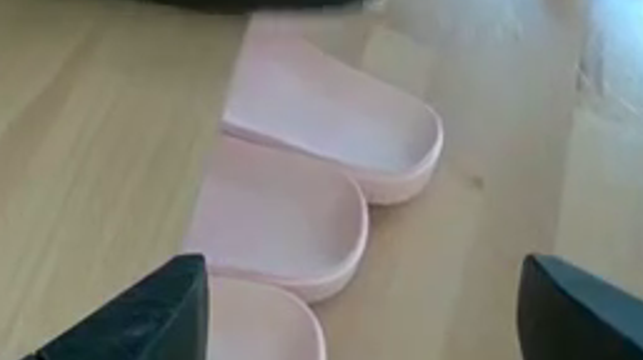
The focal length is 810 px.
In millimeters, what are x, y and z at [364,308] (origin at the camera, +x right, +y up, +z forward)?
(20, -64, 406)

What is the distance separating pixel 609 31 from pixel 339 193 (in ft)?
1.011

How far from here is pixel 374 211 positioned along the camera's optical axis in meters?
0.447

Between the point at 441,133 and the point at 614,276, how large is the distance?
0.123 metres

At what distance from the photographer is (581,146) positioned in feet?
1.730

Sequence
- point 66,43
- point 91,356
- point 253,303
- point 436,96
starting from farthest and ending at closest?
point 436,96 → point 253,303 → point 66,43 → point 91,356

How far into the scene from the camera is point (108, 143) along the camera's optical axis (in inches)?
9.95

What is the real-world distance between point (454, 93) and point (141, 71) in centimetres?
29.5

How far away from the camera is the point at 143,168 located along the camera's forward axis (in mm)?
250

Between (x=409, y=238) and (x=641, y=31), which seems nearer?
(x=409, y=238)

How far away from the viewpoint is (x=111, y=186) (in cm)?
24.3

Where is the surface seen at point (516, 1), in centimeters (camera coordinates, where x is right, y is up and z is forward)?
(14.5, 13.4, 61.3)

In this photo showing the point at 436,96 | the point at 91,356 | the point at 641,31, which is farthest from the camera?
the point at 641,31

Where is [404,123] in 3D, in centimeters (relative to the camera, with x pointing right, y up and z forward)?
(4.7, 3.3, 47.1)

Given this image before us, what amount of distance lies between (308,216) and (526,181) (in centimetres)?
15.4

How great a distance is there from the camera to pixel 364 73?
19.21 inches

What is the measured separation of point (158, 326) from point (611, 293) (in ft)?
0.157

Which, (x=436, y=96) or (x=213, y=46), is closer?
(x=213, y=46)

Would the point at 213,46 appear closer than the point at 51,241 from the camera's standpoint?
No

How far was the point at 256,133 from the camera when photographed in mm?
429

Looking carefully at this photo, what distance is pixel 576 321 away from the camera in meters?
0.084

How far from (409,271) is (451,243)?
1.33 inches

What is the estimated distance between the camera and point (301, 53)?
1.607ft
